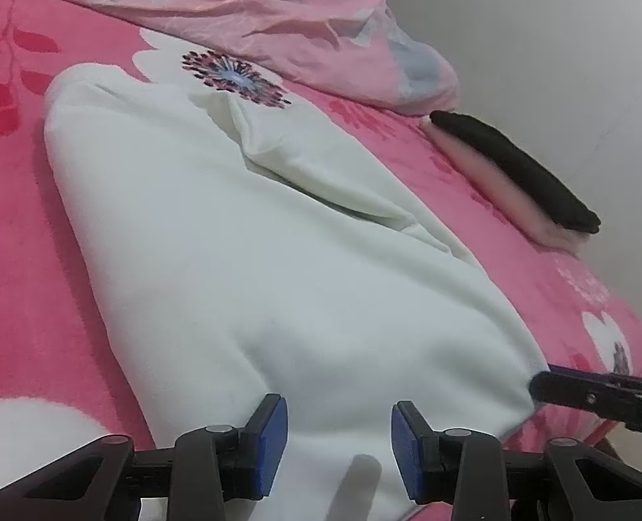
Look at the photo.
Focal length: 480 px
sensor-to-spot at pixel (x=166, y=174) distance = 21.3 centimeters
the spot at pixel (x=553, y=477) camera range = 7.8 centimeters
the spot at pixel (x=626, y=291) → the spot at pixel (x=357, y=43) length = 120.0 centimeters
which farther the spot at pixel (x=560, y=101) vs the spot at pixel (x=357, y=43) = The spot at pixel (x=560, y=101)
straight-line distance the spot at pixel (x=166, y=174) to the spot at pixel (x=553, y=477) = 19.6 centimeters
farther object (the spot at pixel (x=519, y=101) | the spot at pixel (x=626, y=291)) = The spot at pixel (x=519, y=101)
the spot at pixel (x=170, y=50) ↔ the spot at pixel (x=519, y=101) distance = 148.2 centimeters
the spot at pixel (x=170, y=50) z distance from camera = 47.1 centimeters
